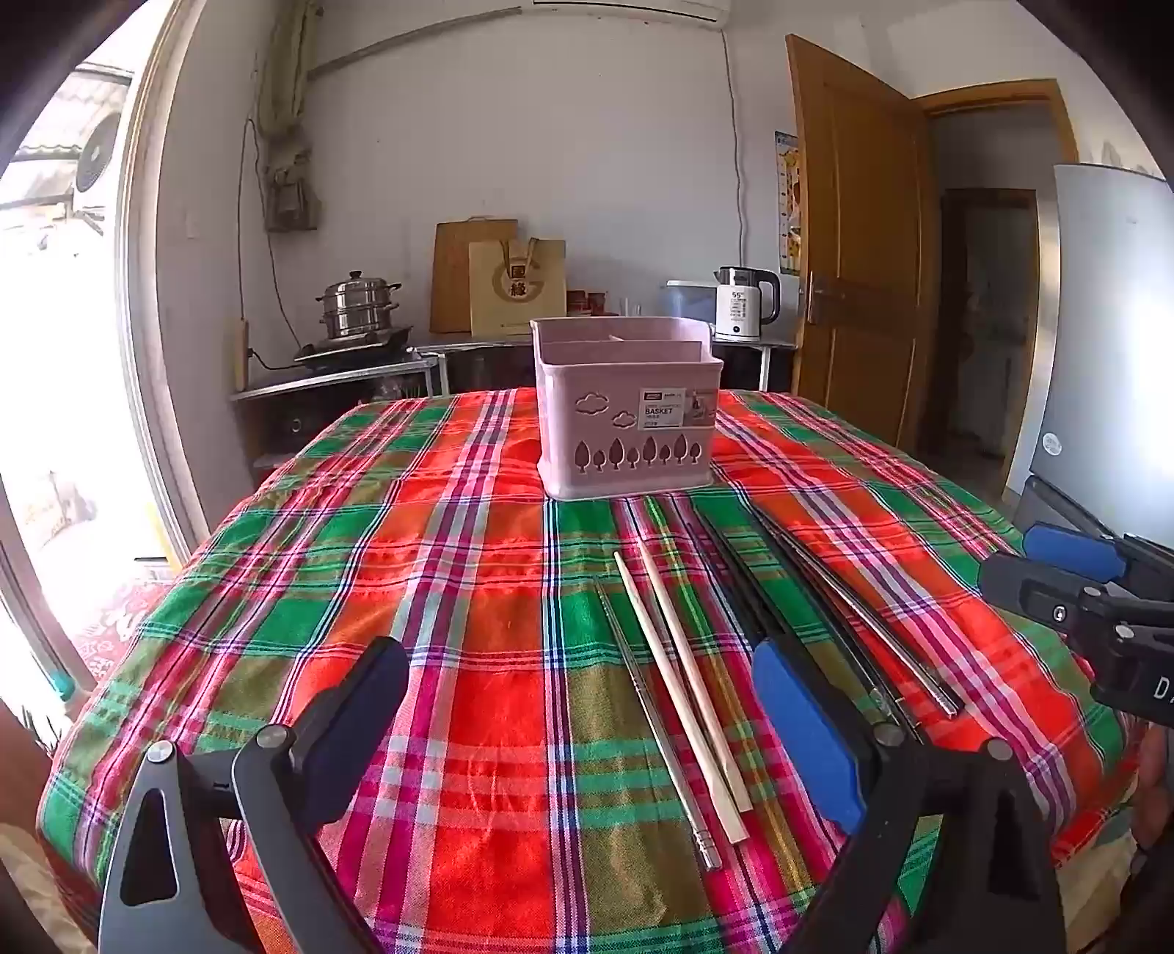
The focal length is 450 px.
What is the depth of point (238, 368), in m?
1.096
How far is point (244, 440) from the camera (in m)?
1.193
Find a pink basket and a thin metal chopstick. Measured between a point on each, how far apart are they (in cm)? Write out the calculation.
Pink basket: at (625, 389), depth ≈ 33.3 cm
Thin metal chopstick: at (703, 839), depth ≈ 12.8 cm
Gap in the image plane ≈ 21.2 cm
Depth gap = 33.3 - 12.8 = 20.5 cm
Distance = √(gap in the image plane² + depth gap²) = √(21.2² + 20.5²) = 29.5 cm
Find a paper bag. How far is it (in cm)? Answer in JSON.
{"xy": [515, 279], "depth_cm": 128.6}
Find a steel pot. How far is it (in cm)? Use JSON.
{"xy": [356, 306], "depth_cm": 120.5}
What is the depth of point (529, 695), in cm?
19.5
